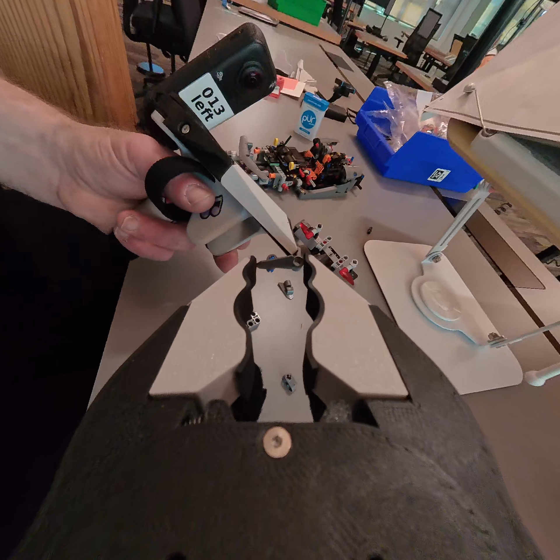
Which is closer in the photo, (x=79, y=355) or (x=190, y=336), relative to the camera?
(x=190, y=336)

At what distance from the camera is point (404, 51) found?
164.70 inches

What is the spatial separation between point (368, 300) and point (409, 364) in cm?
24.3

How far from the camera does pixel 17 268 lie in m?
0.204

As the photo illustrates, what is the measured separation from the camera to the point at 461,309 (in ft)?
1.070

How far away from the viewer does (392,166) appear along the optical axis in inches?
19.61

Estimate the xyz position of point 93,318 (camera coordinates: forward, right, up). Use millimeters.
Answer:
(201, -159, -33)

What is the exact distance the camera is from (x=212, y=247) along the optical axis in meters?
0.190

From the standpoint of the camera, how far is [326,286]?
10.4 cm

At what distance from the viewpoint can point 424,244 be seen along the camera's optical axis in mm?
414

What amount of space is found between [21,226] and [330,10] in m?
5.909

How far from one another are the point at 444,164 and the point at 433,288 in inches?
13.70

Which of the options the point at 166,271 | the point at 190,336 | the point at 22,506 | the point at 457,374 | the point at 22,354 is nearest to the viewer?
the point at 190,336

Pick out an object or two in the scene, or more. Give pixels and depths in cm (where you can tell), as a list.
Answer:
- blue bin [409, 157]: 48.3 cm
- grey table [394, 218]: 43.6 cm
- blue pin [271, 258]
- red-and-grey subassembly [327, 251]: 30.4 cm

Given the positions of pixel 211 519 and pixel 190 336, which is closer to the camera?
pixel 211 519

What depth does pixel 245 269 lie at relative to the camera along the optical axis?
116 millimetres

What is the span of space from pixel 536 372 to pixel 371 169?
1.567ft

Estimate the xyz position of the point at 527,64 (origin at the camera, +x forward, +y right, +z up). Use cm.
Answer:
(23.9, 25.2, 21.9)
